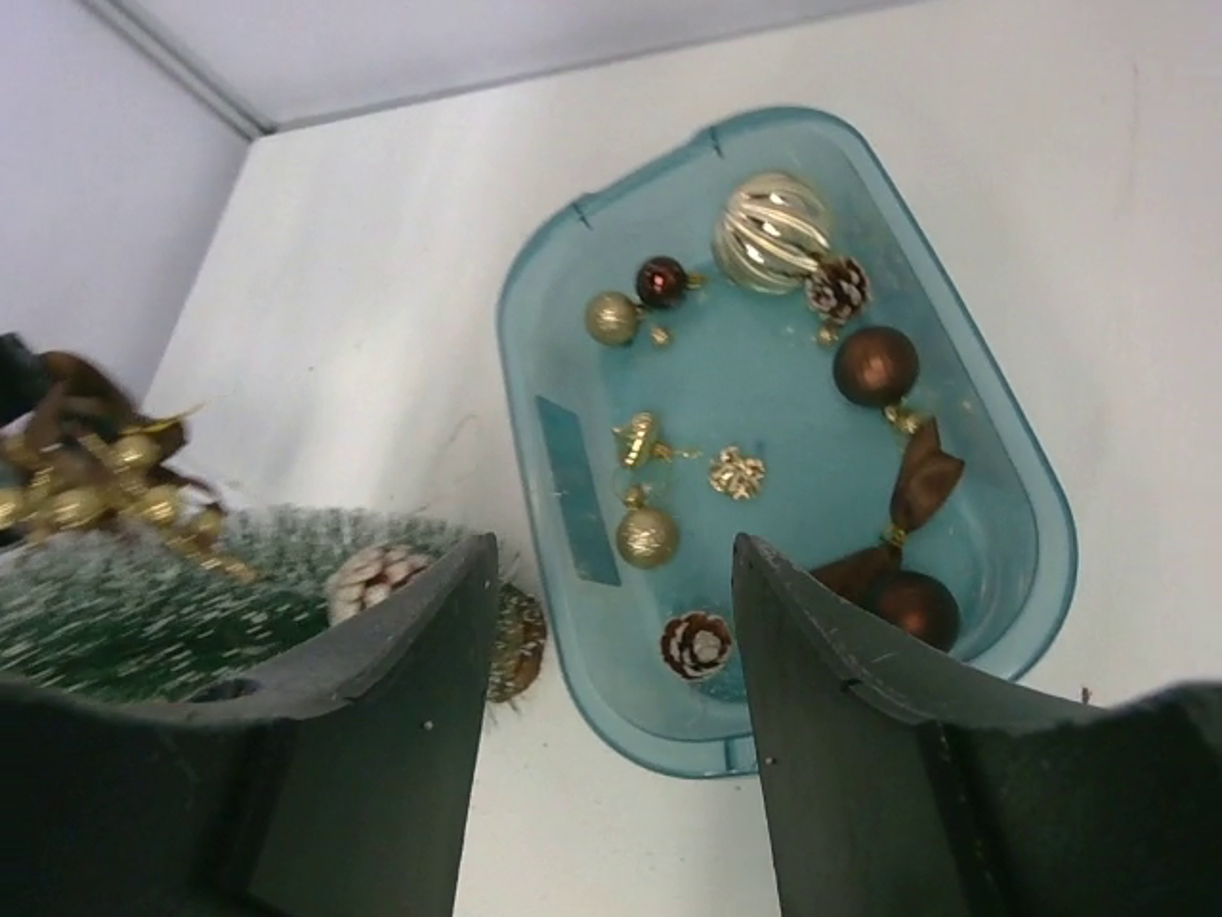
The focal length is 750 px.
Check whether the width of the faceted brown ball at pixel (875, 367) is under 7cm.
[1] No
[2] Yes
[2] Yes
Which is closer to the camera if you compare the frosted pinecone at pixel (375, 572) and the teal tray?
[1] the teal tray
[2] the frosted pinecone
[2] the frosted pinecone
Depth of the faceted brown ball at pixel (875, 367) from the viewer?
[1] 130.8cm
[2] 41.5cm
[3] 73.6cm
[2] 41.5cm
